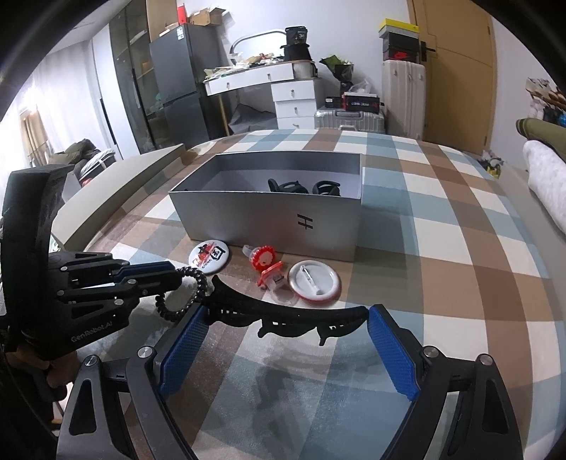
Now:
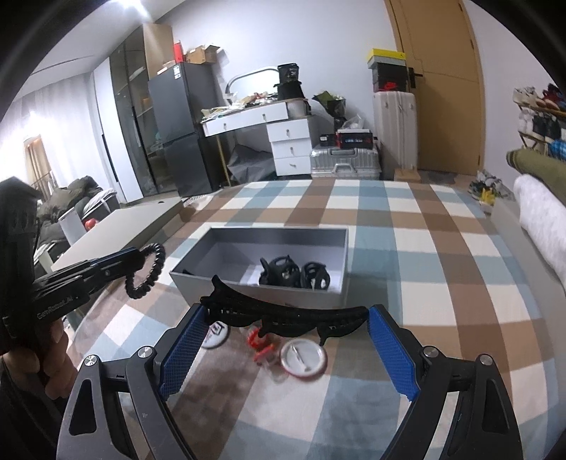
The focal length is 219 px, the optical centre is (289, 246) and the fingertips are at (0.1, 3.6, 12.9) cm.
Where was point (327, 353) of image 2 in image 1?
[341, 277]
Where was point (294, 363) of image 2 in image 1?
[305, 285]
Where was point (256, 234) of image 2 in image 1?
[264, 160]
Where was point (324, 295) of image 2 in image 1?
[341, 199]
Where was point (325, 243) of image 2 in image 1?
[338, 169]
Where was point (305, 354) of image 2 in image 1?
[317, 276]
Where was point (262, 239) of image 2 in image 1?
[270, 165]
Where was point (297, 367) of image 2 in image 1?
[308, 290]
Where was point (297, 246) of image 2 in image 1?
[307, 171]
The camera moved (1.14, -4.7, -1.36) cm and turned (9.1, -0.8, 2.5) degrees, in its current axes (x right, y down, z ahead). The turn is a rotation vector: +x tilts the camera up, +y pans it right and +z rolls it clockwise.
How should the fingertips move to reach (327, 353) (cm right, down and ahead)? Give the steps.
Same point in image 1: (341, 277)
Lens distortion: too large to triangulate
Depth ≈ 18.2 cm
Right of the camera ≈ 3.5 cm
Down from the camera ≈ 9.9 cm
Offset = (right, down, depth) - fingertips = (3.5, 9.9, 18.2) - (0.1, 3.6, 12.9) = (3.4, 6.3, 5.3) cm
Between the fingers? no
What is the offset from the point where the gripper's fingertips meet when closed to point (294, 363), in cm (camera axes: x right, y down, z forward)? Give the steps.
Same point in image 1: (305, 285)
Lens distortion: too large to triangulate
Depth ≈ 16.9 cm
Right of the camera ≈ 0.4 cm
Down from the camera ≈ 10.2 cm
Offset = (right, down, depth) - fingertips = (0.4, 10.2, 16.9) - (0.1, 3.6, 12.9) = (0.3, 6.6, 4.0) cm
Between the fingers? no
